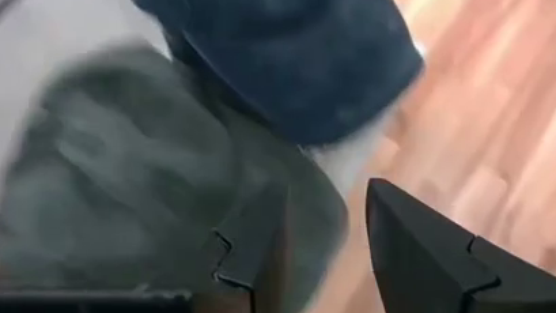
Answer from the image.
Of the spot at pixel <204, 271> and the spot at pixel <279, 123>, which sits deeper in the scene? The spot at pixel <279, 123> is further.
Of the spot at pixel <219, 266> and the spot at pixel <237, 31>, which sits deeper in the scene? The spot at pixel <237, 31> is further.
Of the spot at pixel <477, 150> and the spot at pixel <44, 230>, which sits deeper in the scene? The spot at pixel <477, 150> is further.
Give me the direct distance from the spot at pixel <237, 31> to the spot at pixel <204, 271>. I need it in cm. They're about 27 centimetres apart.
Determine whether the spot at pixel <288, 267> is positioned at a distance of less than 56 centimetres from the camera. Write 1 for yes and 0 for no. 1
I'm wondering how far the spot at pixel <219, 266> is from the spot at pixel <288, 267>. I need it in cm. About 24 centimetres.
